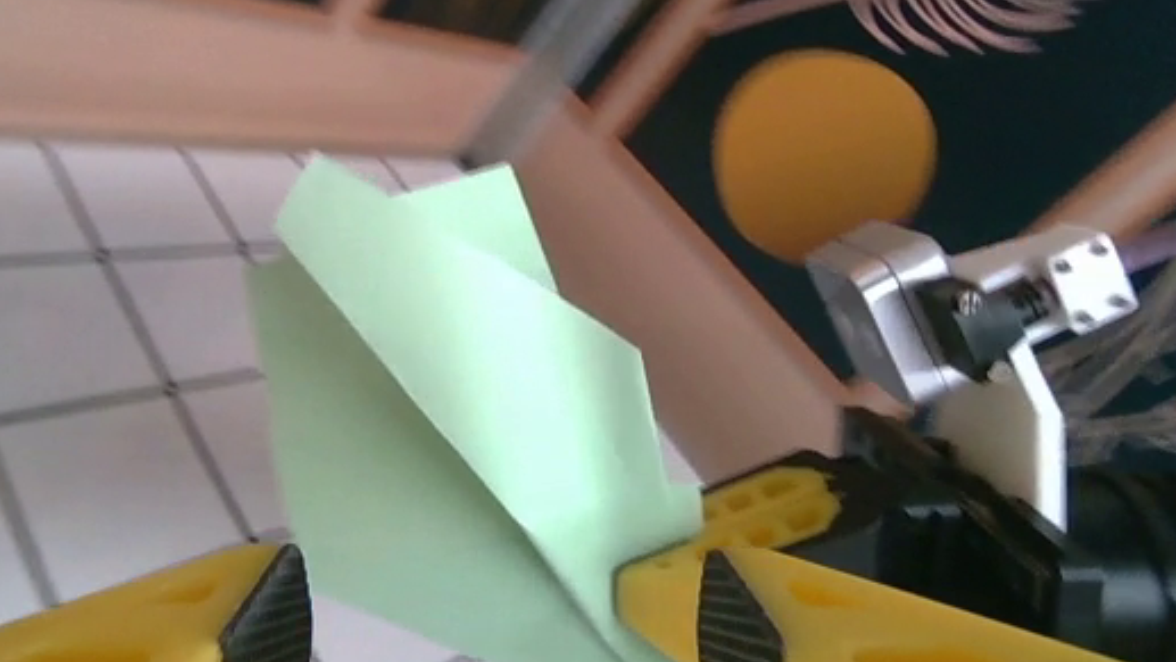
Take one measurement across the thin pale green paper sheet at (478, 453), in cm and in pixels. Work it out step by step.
Physical size ~ 13.9 cm
Endpoints: (470, 178), (484, 658)
Apparent size = sqrt((484 - 470)**2 + (658 - 178)**2) = 480 px
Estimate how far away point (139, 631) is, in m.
0.071
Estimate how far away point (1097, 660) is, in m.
0.067
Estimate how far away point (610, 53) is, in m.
0.868
